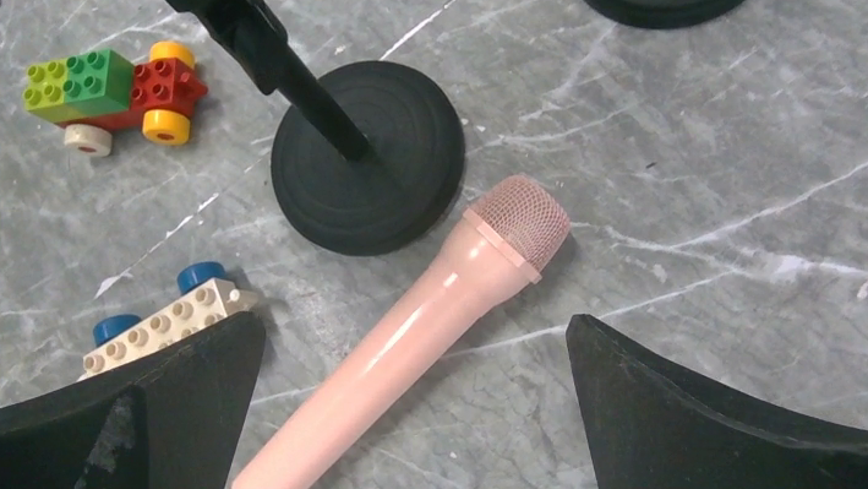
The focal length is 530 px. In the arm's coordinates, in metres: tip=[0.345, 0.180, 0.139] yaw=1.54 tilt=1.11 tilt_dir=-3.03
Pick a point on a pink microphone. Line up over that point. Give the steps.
Pink microphone: pixel (507, 237)
Spot straight below the gripper: (491, 349)
Error right in the image ~ 0.016 m
Error up in the image ~ 0.047 m
Image right, in the arm's axes = (cos(yaw), sin(yaw)) = (cos(1.54), sin(1.54)) = (0.031, 1.000)
Image up, in the arm's axes = (-sin(yaw), cos(yaw)) = (-1.000, 0.031)
Move = error right * image right + error up * image up = 0.016 * (0.031, 1.000) + 0.047 * (-1.000, 0.031) = (-0.047, 0.017) m
Target = tip + move = (0.345, 0.180) + (-0.047, 0.017) = (0.298, 0.197) m
Length of the move = sqrt((-0.047)**2 + 0.017**2) = 0.050 m
Lined up before moving (within 0.02 m)? 0.050 >= 0.02, so no
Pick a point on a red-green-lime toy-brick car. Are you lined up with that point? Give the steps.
Red-green-lime toy-brick car: pixel (96, 94)
Spot straight below the gripper: (491, 349)
Error right in the image ~ -0.229 m
Error up in the image ~ 0.151 m
Image right, in the arm's axes = (cos(yaw), sin(yaw)) = (cos(1.54), sin(1.54)) = (0.031, 1.000)
Image up, in the arm's axes = (-sin(yaw), cos(yaw)) = (-1.000, 0.031)
Move = error right * image right + error up * image up = -0.229 * (0.031, 1.000) + 0.151 * (-1.000, 0.031) = (-0.158, -0.224) m
Target = tip + move = (0.345, 0.180) + (-0.158, -0.224) = (0.187, -0.044) m
Length of the move = sqrt((-0.158)**2 + (-0.224)**2) = 0.274 m
Lined up (within 0.02 m)? 0.274 >= 0.02, so no
